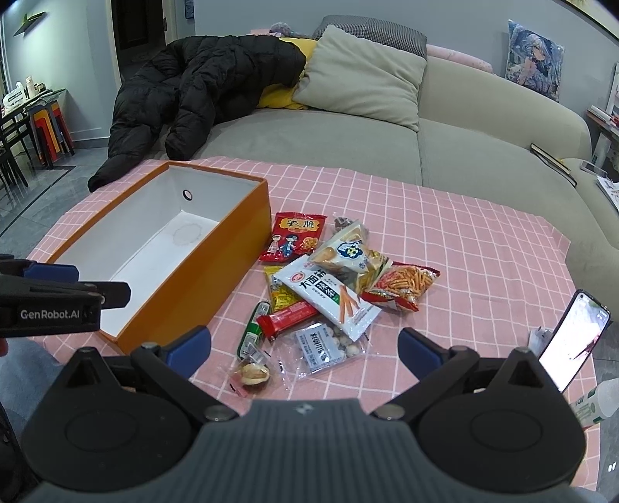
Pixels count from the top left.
Input: Tell me the distance between the camera and the surface at 131,98. (in centimetres)
Output: 67.7
Input: Would you say the surface at 153,228 or the surface at 168,122 is farther from the camera?
Output: surface at 168,122
Input: Can you tell if the surface at 421,172 is more than 100 cm away from the camera?
Output: no
Input: How long would a straight line from the surface at 412,219 to the surface at 168,122 be, in centimetres?
Output: 74.7
Input: Which one is closer up, the surface at 182,29 or the surface at 323,349?
Output: surface at 323,349
Input: What's the z-distance of the surface at 412,219 from the camera, in centimetres?
Output: 53.1
Input: What's the straight distance from the surface at 131,98 over to the surface at 421,172, in centimetres?
Output: 89.8
Input: distance the surface at 323,349 and the surface at 153,228
(in centimetres)
Output: 37.7
